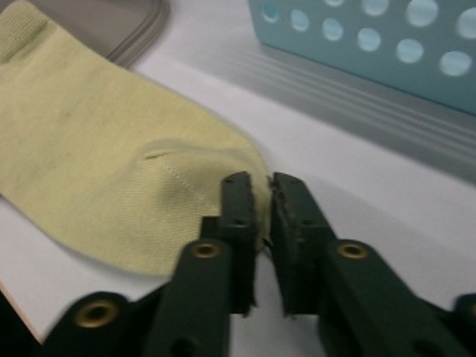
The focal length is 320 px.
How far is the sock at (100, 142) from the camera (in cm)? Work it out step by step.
True size ≈ 8.1 cm
Edges: (46, 233), (141, 76)
Size in the image = sqrt((141 - 46)^2 + (233 - 76)^2) = 184 px
Distance = focal length * true size / size in the image = 320 * 8.1 / 184 = 14.1 cm
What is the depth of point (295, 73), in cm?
14.9
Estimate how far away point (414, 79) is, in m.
0.121
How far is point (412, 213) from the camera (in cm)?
10.8
